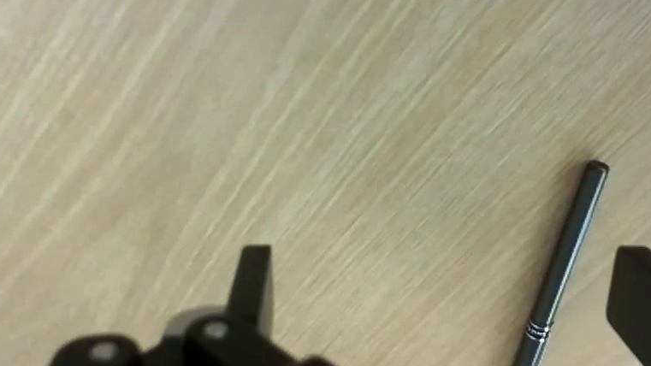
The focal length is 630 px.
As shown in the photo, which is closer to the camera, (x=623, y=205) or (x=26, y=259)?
(x=623, y=205)

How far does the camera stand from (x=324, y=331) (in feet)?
1.041

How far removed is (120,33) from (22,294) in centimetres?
15.0

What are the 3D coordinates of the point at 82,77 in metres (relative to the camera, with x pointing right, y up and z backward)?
(-0.102, 0.044, -0.264)

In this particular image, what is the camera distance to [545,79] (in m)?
0.254

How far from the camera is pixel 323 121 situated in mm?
267

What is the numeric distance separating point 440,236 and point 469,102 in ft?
0.213

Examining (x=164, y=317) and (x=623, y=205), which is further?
(x=164, y=317)

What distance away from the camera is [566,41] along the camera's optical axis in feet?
0.810

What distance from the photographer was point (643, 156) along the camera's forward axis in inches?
10.48

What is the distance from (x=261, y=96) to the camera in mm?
264

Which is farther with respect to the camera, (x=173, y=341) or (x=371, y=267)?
(x=371, y=267)

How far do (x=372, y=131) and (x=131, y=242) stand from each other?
0.420 ft

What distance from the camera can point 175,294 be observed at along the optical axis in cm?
31.2

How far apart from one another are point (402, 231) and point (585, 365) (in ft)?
0.403

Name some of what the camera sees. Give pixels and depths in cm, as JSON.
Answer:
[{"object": "pen", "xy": [561, 263], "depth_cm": 28.4}]

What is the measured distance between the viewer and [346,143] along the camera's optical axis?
271 mm

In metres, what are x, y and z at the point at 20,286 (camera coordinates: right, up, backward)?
(-0.153, -0.053, -0.315)
